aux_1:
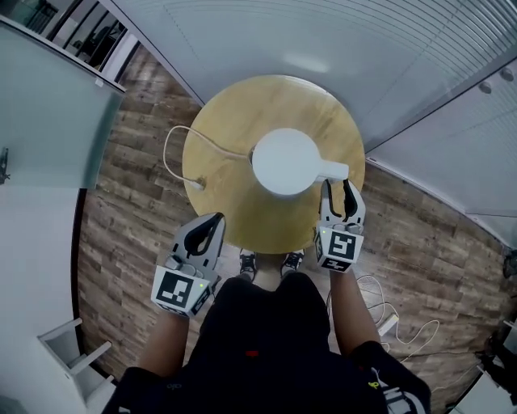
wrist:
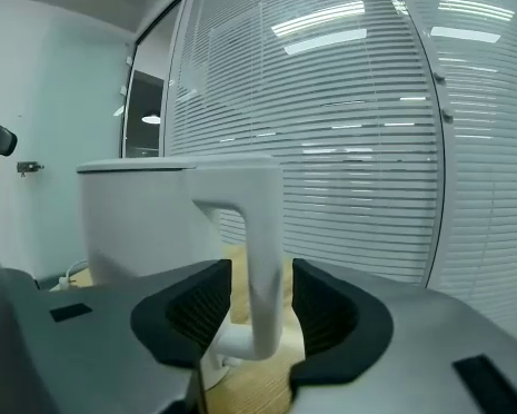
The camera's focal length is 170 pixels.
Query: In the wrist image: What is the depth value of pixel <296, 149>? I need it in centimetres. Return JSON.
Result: {"estimate_cm": 47.3}
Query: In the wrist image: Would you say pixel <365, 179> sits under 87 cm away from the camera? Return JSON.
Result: {"estimate": true}
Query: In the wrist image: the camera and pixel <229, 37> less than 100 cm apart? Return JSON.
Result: {"estimate": true}
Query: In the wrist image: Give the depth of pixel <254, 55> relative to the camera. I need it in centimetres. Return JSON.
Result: {"estimate_cm": 47.4}
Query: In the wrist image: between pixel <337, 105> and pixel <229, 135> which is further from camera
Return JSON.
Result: {"estimate": "pixel <229, 135>"}
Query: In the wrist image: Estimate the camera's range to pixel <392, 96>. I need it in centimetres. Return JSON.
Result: {"estimate_cm": 30.4}
